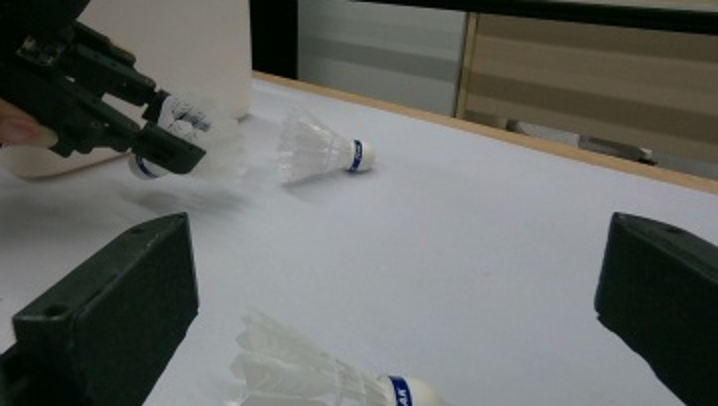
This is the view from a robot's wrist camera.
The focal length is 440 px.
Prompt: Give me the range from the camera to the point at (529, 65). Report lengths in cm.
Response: Approx. 139.7 centimeters

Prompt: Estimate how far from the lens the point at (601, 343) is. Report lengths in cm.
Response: Approx. 21.1 centimeters

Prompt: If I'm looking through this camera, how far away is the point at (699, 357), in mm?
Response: Approx. 74 millimeters

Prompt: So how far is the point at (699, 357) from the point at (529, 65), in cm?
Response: Approx. 148.8 centimeters

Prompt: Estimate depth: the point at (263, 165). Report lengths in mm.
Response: Approx. 379 millimeters

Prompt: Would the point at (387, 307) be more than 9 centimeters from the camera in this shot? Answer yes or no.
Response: Yes

